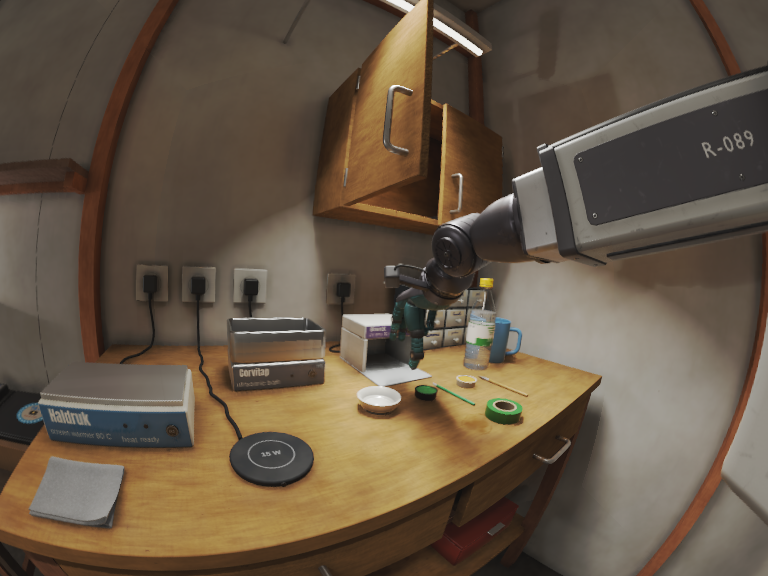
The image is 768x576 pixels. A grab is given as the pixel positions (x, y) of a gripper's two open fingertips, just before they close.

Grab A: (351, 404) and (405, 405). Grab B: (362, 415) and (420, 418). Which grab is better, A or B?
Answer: A

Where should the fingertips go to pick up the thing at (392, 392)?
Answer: [[351, 403], [405, 408]]

